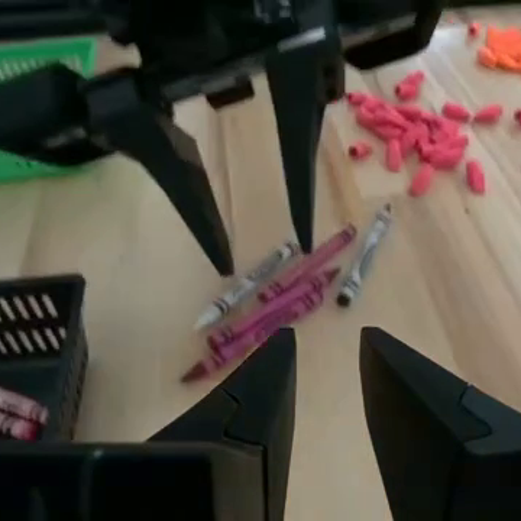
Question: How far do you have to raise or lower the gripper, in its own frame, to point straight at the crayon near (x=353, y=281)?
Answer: Go 53 millimeters down.

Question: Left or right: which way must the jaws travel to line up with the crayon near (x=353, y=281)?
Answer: Right, as far as I can tell.

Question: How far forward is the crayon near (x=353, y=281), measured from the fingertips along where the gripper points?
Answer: 164 millimeters along the approach axis.

